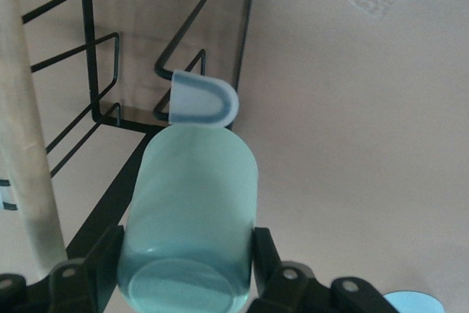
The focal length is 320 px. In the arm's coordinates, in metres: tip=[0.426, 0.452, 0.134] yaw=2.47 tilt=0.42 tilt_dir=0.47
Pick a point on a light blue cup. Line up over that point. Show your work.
Light blue cup: pixel (185, 268)
Spot straight below the gripper: (191, 241)
Gap right in the picture ≈ 0.008 m
Gap up in the picture ≈ 0.025 m (measured in the arm's xy plane; from this camera angle, the point appears below the landing spot)
Picture right, in the arm's axes = (cos(yaw), sin(yaw)) = (cos(2.47), sin(2.47)) = (-0.783, 0.622)
Picture up, in the arm's axes = (-sin(yaw), cos(yaw)) = (-0.622, -0.783)
Move = gap right * picture right + gap up * picture up = 0.008 * (-0.783, 0.622) + 0.025 * (-0.622, -0.783) = (-0.022, -0.015) m
New position = tip + move = (0.426, 0.452) + (-0.022, -0.015) = (0.404, 0.437) m
Length of the move = sqrt((-0.022)^2 + (-0.015)^2) = 0.027 m
Already lined up (within 0.02 m)? 0.027 >= 0.02, so no
